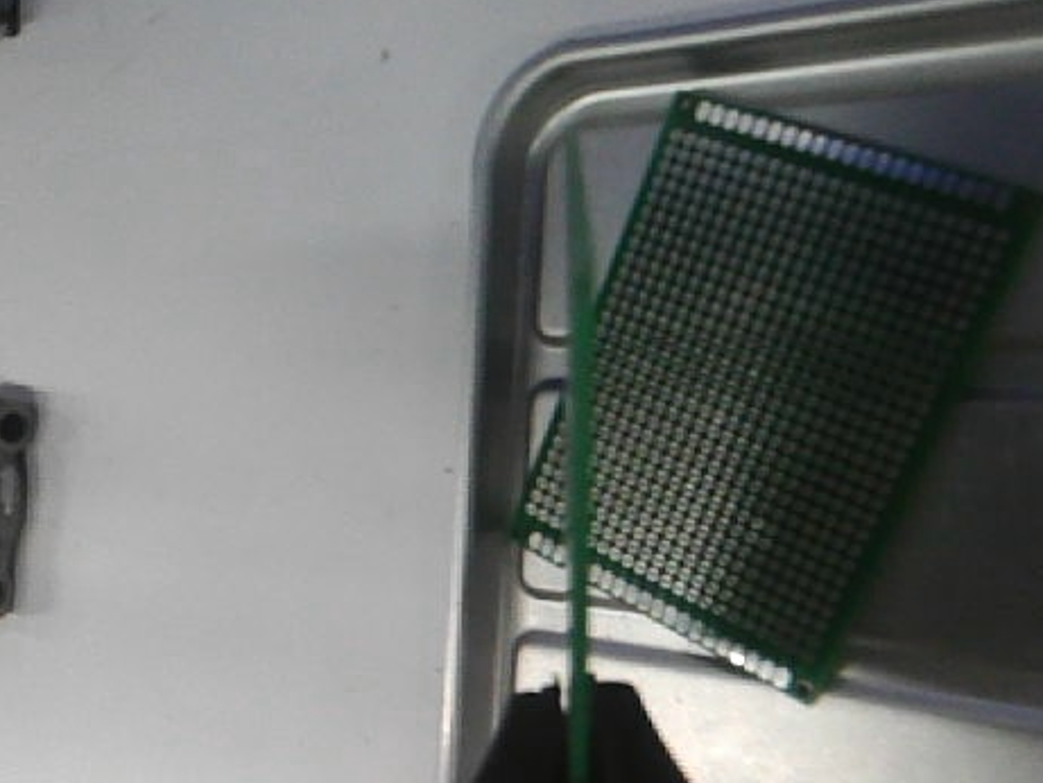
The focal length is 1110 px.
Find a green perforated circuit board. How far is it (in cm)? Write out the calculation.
Position in the image: (804, 284)
Edge pixels: (656, 617), (862, 144)
Size in pixels = sqrt((862 - 656)**2 + (617 - 144)**2) = 516 px
Real size ~ 8.0 cm
Distance from the camera = focal length * real size / size in pixels = 1110 * 8.0 / 516 = 17.2 cm
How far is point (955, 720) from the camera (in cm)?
16.2
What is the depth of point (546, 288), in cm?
19.5
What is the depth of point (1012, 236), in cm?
15.6
